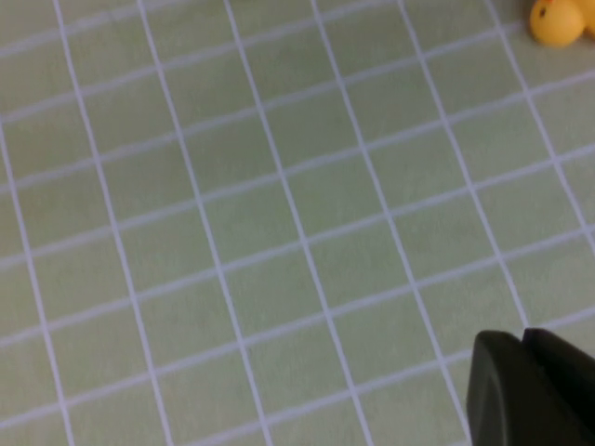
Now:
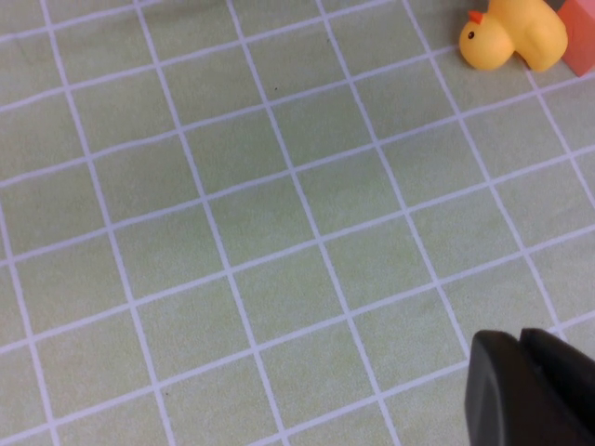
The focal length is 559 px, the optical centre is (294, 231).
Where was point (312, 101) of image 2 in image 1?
[382, 78]
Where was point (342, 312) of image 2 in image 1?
[405, 281]
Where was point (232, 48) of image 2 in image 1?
[306, 25]
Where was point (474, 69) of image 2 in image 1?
[543, 46]
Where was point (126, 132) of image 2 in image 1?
[207, 107]
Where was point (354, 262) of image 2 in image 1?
[418, 234]
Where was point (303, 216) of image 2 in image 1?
[370, 190]
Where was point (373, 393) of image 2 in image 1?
[432, 356]
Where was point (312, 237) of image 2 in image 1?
[379, 210]
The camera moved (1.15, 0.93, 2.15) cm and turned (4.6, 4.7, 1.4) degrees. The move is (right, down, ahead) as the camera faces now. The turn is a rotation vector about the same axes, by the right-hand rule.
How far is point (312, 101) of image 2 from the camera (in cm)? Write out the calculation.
Match in image 1: (382, 78)
Lens distortion: small
With the camera's turn undone = (382, 78) rotated by (-4.6, -4.7, -1.4) degrees = (331, 125)
Shift in y = 125 - 101 = 24 px
Pixels from centre = 125 - 231 = -106 px
Depth = (focal length * move down - pixels from centre * move ahead) / shift = (559 * 0.93 - (-106) * 2.15) / 24 = (519.87 - (-227.9)) / 24 = 747.77 / 24 = 31.2 cm
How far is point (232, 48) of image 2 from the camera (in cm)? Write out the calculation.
Match in image 1: (306, 25)
Lens distortion: small
With the camera's turn undone = (306, 25) rotated by (-4.6, -4.7, -1.4) degrees = (256, 75)
Shift in y = 75 - 48 = 27 px
Pixels from centre = 75 - 231 = -156 px
Depth = (focal length * move down - pixels from centre * move ahead) / shift = (559 * 0.93 - (-156) * 2.15) / 27 = (519.87 - (-335.4)) / 27 = 855.27 / 27 = 31.7 cm
